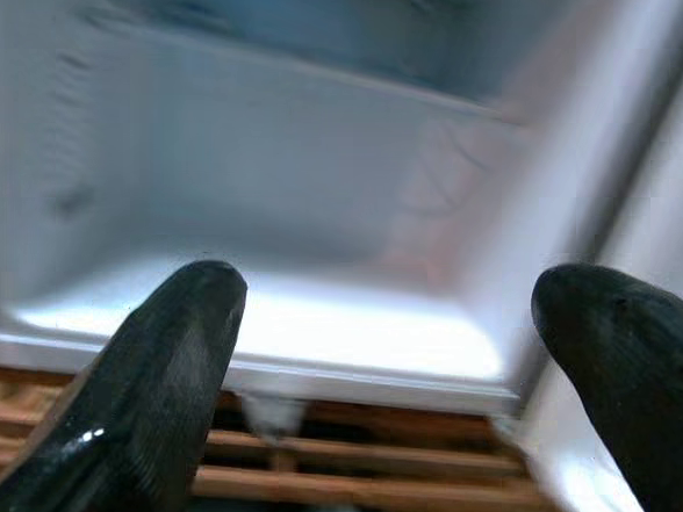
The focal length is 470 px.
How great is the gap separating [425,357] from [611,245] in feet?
0.527

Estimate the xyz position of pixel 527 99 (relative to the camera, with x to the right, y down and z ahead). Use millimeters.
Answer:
(156, -131, 385)

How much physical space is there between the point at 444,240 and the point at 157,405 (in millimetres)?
459

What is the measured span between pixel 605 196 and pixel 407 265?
0.242m

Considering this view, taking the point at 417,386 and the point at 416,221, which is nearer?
the point at 417,386

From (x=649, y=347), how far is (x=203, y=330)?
69mm

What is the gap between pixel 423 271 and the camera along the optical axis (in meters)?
0.506

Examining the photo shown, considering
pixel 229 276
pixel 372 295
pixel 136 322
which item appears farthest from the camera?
pixel 372 295

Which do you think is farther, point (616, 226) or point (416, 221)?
point (416, 221)

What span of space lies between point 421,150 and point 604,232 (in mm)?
221

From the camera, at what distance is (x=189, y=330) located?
0.238 ft

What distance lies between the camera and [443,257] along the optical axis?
19.55 inches

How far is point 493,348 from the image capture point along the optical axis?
37.5 cm

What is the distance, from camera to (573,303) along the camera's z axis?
84mm

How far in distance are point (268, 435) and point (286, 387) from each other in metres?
0.035

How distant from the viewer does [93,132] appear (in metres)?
0.372

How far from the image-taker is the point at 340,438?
343 mm

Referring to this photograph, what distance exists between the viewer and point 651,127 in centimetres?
27.0

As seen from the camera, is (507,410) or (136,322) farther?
(507,410)

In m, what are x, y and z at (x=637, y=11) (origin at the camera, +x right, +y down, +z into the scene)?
(0.182, -0.151, 0.280)

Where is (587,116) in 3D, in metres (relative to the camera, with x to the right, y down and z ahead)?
(0.166, -0.094, 0.310)

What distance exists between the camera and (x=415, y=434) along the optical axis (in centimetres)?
36.4

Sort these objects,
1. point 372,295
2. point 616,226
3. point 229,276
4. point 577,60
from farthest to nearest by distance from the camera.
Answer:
point 372,295 → point 577,60 → point 616,226 → point 229,276
